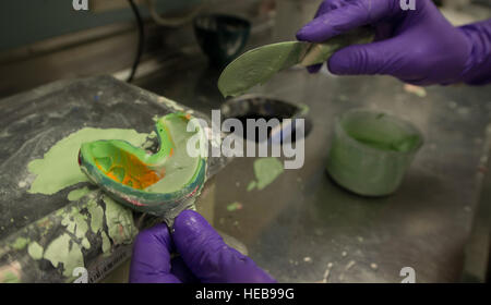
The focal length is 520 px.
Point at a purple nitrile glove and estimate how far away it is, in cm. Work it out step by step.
Position in the image: (192, 255)
Edge pixels: (134, 247), (274, 280)
Span in the image = √((274 − 134)² + (280 − 247)²) = 144 px
True span ≈ 11.8 cm
Depth = focal length × true span ÷ span in the image = 520 × 11.8 ÷ 144 = 42.6 cm
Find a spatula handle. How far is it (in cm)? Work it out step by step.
Position in the image: (336, 45)
Edge pixels: (300, 62), (372, 31)
Span in the image = √((372 − 300)² + (62 − 31)²) = 78 px
True span ≈ 8.4 cm
Depth = focal length × true span ÷ span in the image = 520 × 8.4 ÷ 78 = 56.0 cm
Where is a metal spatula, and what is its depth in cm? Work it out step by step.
Position in the image: (282, 60)
Edge pixels: (218, 81), (371, 32)
Span in the image = √((371 − 218)² + (81 − 32)²) = 161 px
True span ≈ 14.8 cm
Depth = focal length × true span ÷ span in the image = 520 × 14.8 ÷ 161 = 47.8 cm
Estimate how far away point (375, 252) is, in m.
0.61
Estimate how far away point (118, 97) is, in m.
0.55
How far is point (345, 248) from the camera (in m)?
0.61
